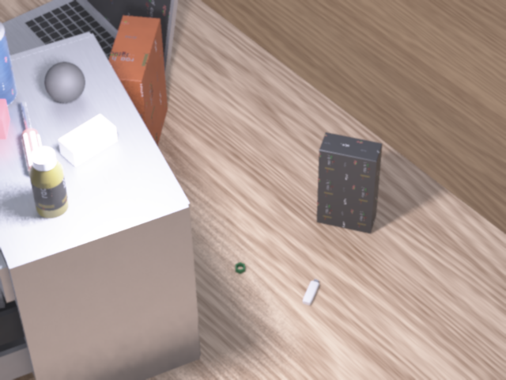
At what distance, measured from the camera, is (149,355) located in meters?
1.892

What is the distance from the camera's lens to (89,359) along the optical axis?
1836mm

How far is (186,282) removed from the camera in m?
1.810

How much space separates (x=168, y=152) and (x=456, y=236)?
0.512 m

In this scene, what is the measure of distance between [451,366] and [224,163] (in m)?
0.541

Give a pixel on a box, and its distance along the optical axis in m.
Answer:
[348, 182], 2.040 m

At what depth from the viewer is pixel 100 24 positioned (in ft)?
8.042

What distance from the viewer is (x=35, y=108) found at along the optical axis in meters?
1.827

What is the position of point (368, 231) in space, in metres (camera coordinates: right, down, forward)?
(0.186, 0.067, 2.111)

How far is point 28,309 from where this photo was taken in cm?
170.4

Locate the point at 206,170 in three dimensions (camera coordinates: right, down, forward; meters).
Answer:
(-0.078, -0.033, 2.214)

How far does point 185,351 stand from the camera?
1.924m

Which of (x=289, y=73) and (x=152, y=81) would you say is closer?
(x=152, y=81)

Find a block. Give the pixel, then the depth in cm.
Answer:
(88, 140), 174.2 cm

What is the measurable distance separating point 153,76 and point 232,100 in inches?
8.54

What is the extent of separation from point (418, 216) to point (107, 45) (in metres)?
0.681

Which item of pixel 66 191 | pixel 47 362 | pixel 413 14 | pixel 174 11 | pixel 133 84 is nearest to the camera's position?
pixel 66 191

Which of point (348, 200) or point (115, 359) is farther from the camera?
point (348, 200)

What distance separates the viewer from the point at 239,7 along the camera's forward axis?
12.394ft
